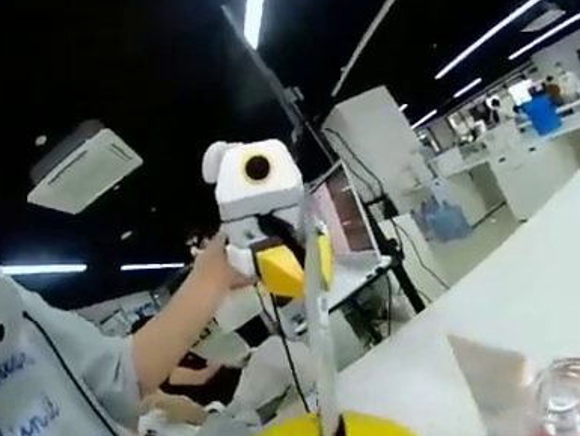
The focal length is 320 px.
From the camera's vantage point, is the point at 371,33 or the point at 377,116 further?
the point at 377,116

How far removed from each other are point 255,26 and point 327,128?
3118 millimetres

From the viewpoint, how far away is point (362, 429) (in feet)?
0.264

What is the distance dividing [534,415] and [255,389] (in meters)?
1.439

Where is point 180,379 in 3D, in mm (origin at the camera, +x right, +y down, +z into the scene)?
(-552, 733, 1305)

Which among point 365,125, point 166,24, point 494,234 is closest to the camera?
point 166,24

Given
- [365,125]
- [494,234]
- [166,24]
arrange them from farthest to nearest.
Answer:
[365,125], [494,234], [166,24]

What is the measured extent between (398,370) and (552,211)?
0.614 metres

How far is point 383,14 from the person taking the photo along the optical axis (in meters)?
2.825

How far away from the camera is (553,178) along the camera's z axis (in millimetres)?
1944

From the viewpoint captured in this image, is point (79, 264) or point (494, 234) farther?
point (79, 264)

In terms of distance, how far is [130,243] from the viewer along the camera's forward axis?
184.24 inches

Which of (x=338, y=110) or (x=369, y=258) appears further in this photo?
(x=338, y=110)

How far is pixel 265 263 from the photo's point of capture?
196 millimetres

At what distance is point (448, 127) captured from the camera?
15.774ft

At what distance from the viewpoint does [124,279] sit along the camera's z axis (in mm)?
5221

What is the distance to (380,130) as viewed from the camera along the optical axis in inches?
175.52

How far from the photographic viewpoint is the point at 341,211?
0.791 meters

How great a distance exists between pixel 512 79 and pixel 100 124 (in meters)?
5.729

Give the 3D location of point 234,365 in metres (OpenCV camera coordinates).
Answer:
(-0.312, 0.753, 1.511)

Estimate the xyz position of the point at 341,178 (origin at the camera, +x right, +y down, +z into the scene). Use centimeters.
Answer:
(11.4, -9.1, 71.5)

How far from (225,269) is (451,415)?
1.044 feet

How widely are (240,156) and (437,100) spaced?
226.73 inches
